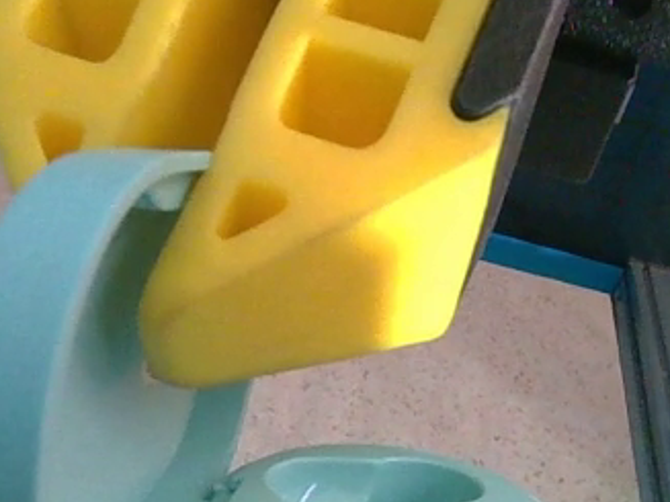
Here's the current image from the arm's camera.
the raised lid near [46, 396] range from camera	50mm
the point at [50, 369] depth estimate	50mm
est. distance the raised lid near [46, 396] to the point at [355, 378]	493mm
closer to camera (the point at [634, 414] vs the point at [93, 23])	The point at [93, 23]
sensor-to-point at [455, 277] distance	83mm
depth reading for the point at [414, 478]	93mm
